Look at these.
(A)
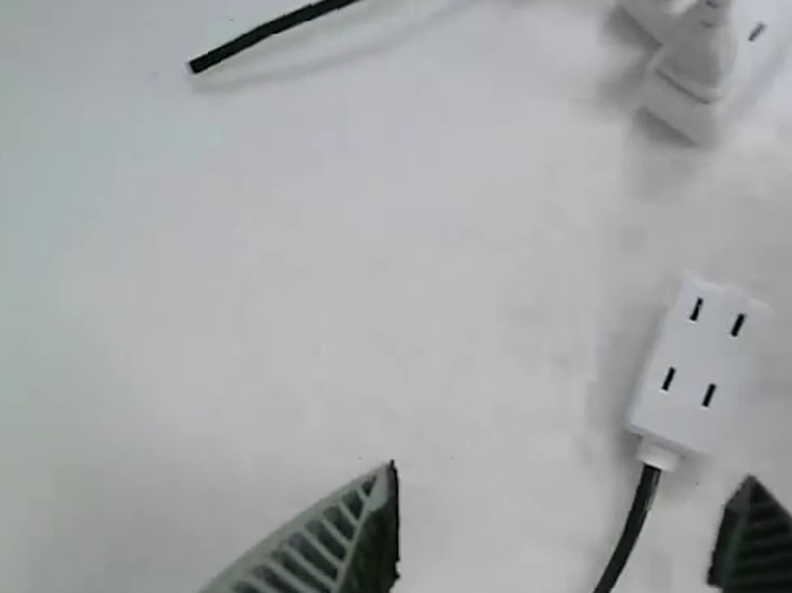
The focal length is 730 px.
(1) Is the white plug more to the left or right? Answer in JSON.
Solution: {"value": "right"}
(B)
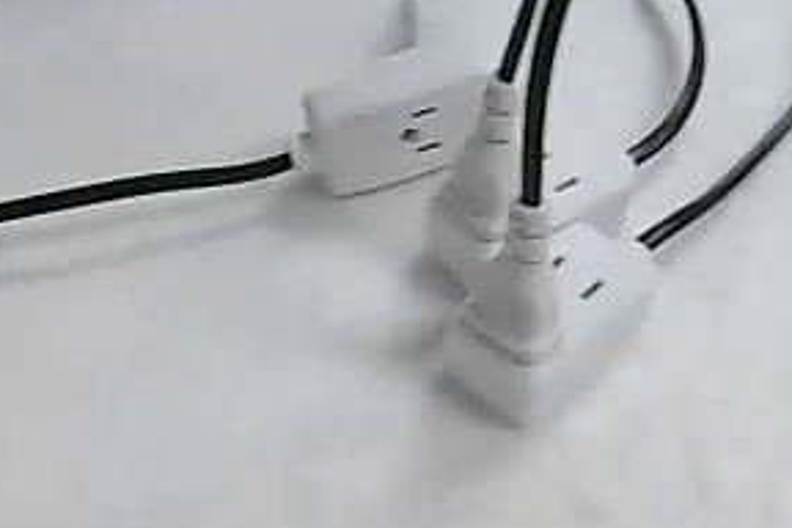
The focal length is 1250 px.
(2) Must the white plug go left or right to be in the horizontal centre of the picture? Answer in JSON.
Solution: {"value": "left"}
